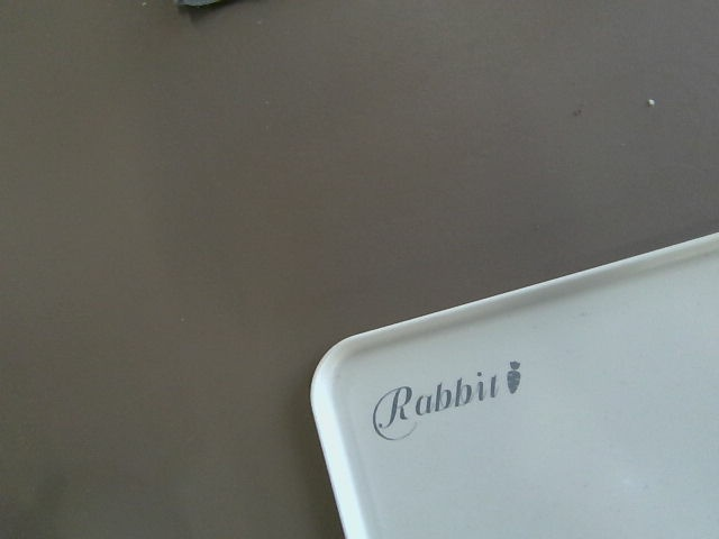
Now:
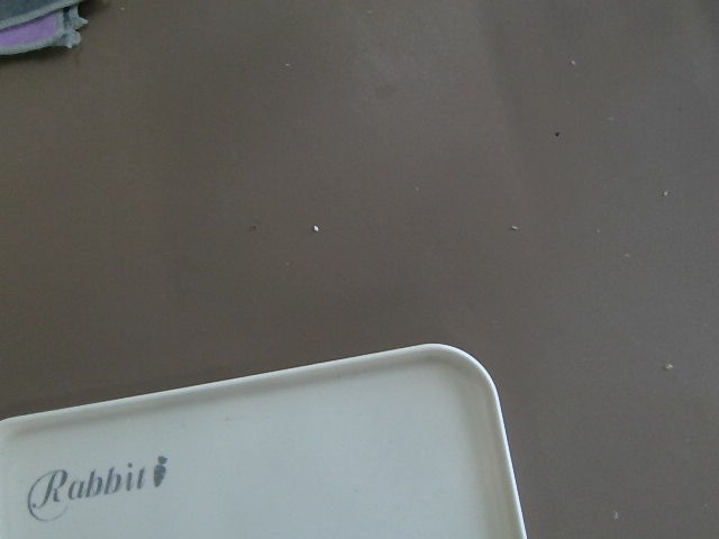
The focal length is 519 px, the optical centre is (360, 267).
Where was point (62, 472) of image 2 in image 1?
[405, 388]
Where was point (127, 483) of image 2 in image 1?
[479, 393]
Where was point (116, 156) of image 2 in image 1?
[412, 62]
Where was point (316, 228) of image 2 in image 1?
[651, 102]
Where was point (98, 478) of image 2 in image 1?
[446, 391]
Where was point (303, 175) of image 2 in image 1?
[627, 48]
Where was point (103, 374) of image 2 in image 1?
[433, 284]
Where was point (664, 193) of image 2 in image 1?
out of view
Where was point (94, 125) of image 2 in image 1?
[383, 34]
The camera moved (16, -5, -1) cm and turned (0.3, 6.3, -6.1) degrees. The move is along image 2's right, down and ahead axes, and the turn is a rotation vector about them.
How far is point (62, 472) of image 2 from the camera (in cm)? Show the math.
Match in image 1: (405, 388)
Lens distortion: small
Without the rotation = (405, 388) rotated by (-0.3, -6.3, 6.1) degrees = (335, 392)
Shift in x = 335 - 62 = 273 px
Pixels from centre = 335 - 360 = -25 px
Depth = (focal length * move right - pixels from centre * move ahead) / shift = (519 * 16 - (-25) * (-1)) / 273 = (8304 - 25) / 273 = 8279 / 273 = 30.3 cm
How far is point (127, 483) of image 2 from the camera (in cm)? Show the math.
Match in image 1: (479, 393)
Lens distortion: small
Without the rotation = (479, 393) rotated by (-0.3, -6.3, 6.1) degrees = (407, 402)
Shift in x = 407 - 127 = 280 px
Pixels from centre = 407 - 360 = 47 px
Depth = (focal length * move right - pixels from centre * move ahead) / shift = (519 * 16 - 47 * (-1)) / 280 = (8304 - (-47)) / 280 = 8351 / 280 = 29.8 cm
